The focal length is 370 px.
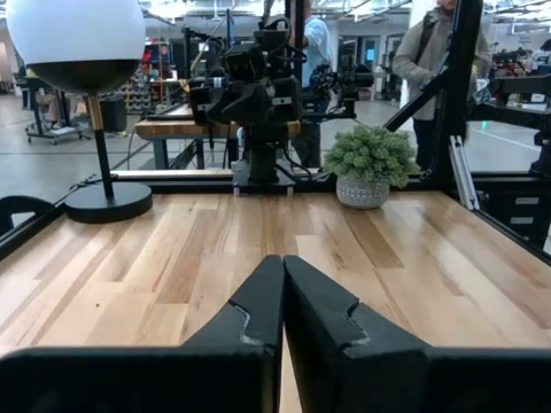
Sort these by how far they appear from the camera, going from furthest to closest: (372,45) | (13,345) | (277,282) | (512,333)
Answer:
(372,45) > (512,333) > (13,345) > (277,282)

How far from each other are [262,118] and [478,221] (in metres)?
0.40

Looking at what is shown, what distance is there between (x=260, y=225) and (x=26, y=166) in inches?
175.34

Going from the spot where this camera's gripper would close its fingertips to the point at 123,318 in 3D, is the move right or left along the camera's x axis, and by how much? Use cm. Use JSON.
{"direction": "left", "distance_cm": 16.8}

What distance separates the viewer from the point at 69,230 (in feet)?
1.95

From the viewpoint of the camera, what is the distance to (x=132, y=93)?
525.4 cm

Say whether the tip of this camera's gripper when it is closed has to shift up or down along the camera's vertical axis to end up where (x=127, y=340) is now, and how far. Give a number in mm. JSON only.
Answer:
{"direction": "down", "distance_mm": 112}

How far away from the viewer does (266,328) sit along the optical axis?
63 millimetres

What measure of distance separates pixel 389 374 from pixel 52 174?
443.2 centimetres

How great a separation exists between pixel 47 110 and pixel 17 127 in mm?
482

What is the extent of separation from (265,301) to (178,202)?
2.218 feet

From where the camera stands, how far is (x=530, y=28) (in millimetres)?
4232

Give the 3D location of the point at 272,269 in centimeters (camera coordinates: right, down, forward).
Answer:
(-0.1, 1.6, 9.3)

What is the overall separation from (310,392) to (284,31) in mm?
602

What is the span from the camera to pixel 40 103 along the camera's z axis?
17.075 feet

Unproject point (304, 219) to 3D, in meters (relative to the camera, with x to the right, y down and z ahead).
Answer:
(0.049, 0.023, 0.644)

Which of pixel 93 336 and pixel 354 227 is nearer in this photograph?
pixel 93 336

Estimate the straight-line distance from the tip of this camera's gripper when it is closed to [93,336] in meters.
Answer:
0.33

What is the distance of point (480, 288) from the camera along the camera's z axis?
44.9cm

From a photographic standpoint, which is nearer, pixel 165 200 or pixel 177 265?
pixel 177 265

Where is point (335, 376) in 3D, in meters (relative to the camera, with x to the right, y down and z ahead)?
(0.010, 0.029, 0.063)

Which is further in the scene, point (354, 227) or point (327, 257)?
point (354, 227)

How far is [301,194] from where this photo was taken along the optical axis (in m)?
0.77

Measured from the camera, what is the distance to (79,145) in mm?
4962

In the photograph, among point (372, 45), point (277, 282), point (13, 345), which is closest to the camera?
point (277, 282)

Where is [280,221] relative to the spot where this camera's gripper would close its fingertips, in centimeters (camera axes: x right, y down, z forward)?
(0.4, 0.7, 52.3)

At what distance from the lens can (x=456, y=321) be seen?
39.2cm
